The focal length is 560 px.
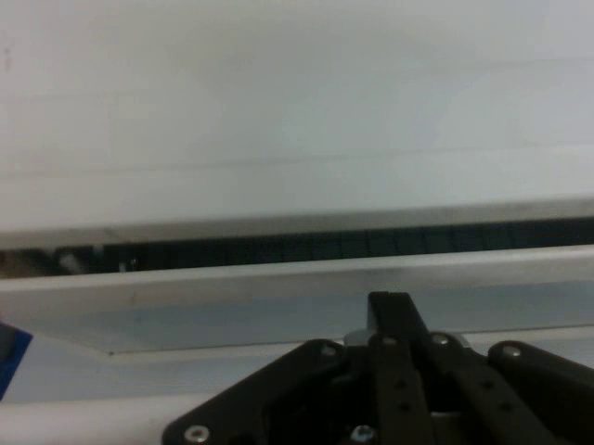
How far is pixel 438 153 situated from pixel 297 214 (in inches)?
2.06

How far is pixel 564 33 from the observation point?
0.21 metres

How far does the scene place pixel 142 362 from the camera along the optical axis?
48.2 centimetres

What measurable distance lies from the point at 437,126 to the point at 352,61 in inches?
1.56

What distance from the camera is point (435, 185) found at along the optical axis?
0.614ft

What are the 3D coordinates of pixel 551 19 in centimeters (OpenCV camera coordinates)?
(9.3, -7.4, 20.8)

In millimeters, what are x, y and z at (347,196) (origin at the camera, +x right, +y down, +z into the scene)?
(17, -9, 187)

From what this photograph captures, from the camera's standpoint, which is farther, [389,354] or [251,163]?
[251,163]

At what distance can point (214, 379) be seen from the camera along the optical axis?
0.47 meters

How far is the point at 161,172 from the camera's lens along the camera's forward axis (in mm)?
192

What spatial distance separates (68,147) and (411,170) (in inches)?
4.67

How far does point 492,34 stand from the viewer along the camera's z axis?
207 mm

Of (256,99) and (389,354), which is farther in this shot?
(256,99)

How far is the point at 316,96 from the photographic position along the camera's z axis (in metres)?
0.20

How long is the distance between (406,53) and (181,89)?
83 millimetres

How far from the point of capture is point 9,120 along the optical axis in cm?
20.1

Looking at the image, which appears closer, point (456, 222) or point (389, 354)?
point (389, 354)
